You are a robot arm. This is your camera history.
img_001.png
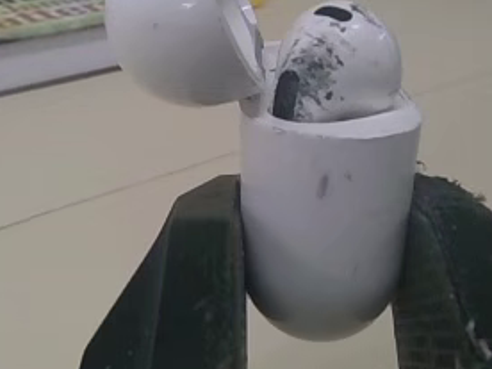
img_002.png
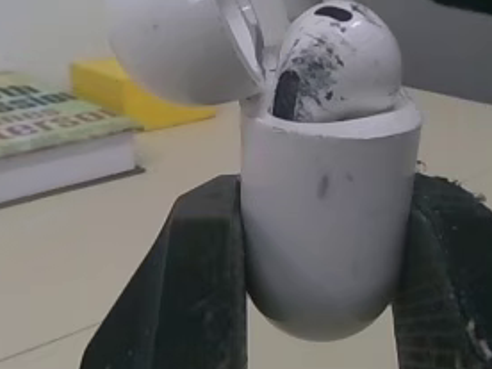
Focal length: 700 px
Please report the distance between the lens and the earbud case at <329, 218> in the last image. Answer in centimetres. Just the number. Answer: 7.5
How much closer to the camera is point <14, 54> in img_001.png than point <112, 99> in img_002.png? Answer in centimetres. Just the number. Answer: 15.8
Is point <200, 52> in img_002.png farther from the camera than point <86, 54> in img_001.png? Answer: no
